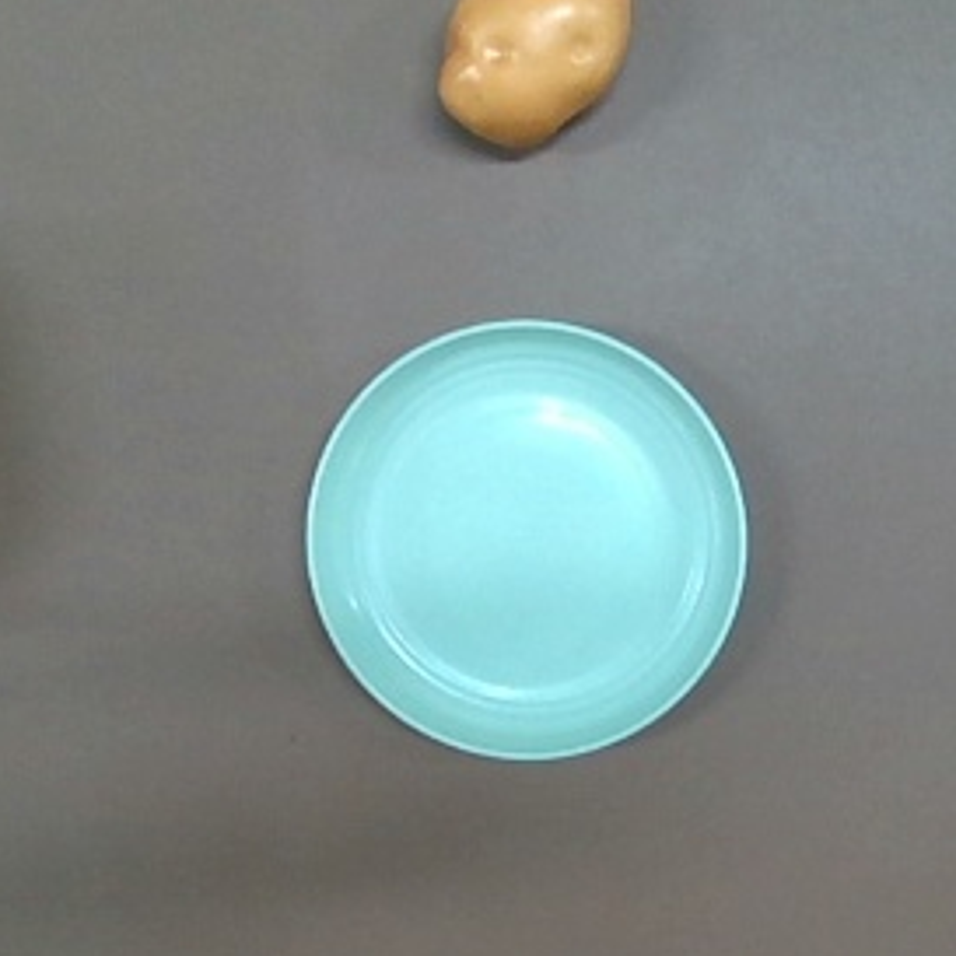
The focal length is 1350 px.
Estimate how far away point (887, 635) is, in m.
0.63
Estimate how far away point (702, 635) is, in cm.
61.3
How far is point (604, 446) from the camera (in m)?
0.61
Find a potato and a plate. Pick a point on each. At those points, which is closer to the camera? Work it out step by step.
Potato: at (537, 33), depth ~ 53.3 cm
Plate: at (523, 537), depth ~ 61.6 cm
Depths: 53.3 < 61.6
Closer to the camera: potato
